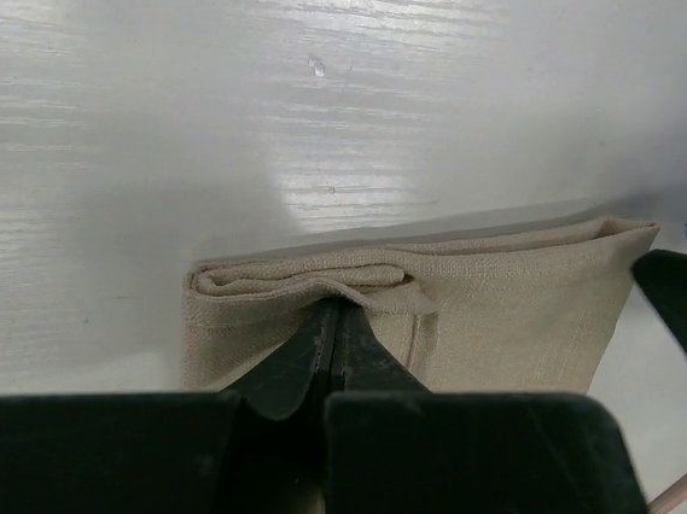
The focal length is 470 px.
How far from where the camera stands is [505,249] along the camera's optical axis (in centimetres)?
16.7

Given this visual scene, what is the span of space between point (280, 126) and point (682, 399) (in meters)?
0.311

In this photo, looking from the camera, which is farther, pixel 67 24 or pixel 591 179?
pixel 591 179

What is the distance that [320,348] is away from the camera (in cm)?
10.0

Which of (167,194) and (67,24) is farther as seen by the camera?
(167,194)

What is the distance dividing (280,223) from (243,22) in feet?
0.172

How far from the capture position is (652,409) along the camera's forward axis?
0.919 feet

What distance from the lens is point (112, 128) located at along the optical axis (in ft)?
0.360

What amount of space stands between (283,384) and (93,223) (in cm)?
7.0

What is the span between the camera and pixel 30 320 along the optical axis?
0.408ft

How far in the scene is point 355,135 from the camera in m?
0.131

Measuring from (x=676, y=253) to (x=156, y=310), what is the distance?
0.515ft

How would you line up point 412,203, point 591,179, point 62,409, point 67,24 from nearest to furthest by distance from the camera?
point 62,409
point 67,24
point 412,203
point 591,179

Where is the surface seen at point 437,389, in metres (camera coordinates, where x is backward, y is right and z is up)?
(-0.194, 0.039, -0.055)

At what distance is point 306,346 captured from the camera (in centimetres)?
10.1

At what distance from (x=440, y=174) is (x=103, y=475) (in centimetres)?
13.1

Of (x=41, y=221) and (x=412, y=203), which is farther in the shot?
(x=412, y=203)

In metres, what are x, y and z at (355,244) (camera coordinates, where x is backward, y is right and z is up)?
(-0.148, 0.004, 0.004)

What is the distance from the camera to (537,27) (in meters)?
0.134

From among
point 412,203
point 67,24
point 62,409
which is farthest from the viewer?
point 412,203

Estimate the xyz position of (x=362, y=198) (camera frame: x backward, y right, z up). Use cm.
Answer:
(-14.1, 0.6, 1.7)

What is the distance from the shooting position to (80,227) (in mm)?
118

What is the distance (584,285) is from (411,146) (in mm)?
99
